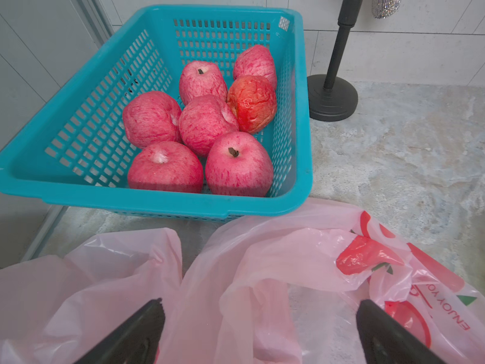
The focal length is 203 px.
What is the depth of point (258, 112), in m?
0.279
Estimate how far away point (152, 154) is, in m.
0.222
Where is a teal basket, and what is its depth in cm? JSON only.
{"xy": [73, 194], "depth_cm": 15.0}
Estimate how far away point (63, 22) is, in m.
0.322
